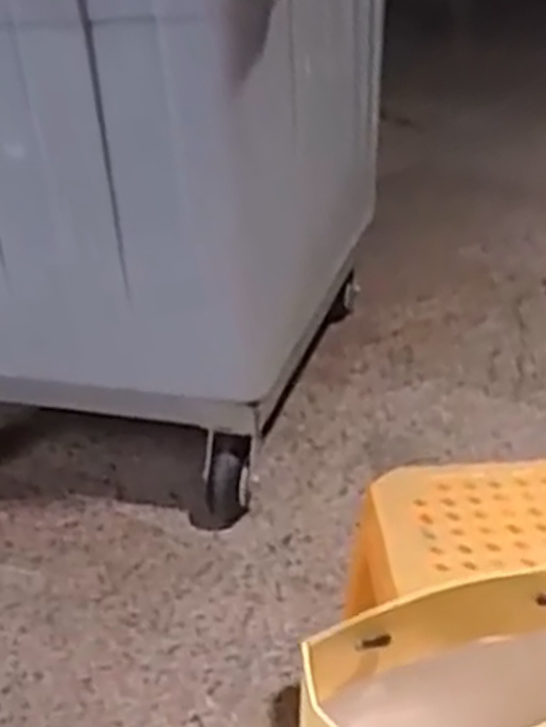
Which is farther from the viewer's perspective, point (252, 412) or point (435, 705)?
point (252, 412)

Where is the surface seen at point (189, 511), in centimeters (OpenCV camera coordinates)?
(-11.7, 20.9, 153.5)

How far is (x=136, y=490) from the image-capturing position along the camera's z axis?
156.1 cm

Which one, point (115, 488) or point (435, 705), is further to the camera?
point (115, 488)

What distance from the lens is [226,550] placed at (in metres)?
1.46

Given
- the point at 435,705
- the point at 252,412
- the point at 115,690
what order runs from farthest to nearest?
1. the point at 252,412
2. the point at 115,690
3. the point at 435,705

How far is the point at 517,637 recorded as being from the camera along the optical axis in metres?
0.46

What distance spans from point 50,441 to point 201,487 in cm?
25.1

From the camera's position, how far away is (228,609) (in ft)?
4.45

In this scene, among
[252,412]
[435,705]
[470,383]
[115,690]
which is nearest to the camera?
[435,705]

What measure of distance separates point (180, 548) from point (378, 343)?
0.58 m

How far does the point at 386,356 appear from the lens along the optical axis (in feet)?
6.05

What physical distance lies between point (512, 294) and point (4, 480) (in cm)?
97.0

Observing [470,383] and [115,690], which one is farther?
[470,383]

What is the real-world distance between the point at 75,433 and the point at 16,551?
0.21 meters

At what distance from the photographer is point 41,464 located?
1614 mm

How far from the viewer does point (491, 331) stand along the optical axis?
6.352 feet

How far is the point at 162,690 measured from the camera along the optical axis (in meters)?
1.23

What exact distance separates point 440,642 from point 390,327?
4.964 ft

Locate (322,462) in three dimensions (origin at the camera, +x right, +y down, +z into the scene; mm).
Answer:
(74, 151, 1650)

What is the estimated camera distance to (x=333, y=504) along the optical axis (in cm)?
152.2

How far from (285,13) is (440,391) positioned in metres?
0.75

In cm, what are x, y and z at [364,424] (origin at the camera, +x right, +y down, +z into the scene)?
(14.4, 9.8, 174.7)
